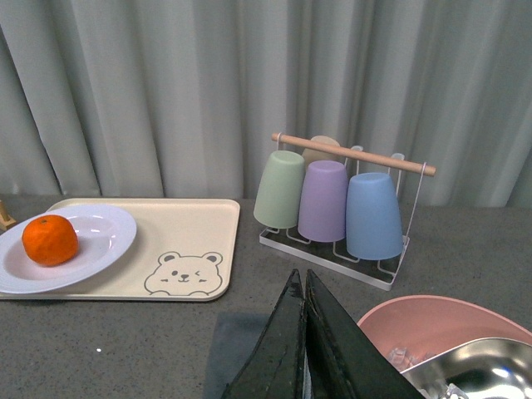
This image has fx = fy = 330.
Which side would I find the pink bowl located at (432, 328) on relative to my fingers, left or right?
right
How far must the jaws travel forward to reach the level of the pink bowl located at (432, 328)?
about 15.7 centimeters
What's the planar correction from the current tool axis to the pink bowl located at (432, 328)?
right 16.5 centimeters; down 21.6 centimeters
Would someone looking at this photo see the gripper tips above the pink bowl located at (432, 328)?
yes
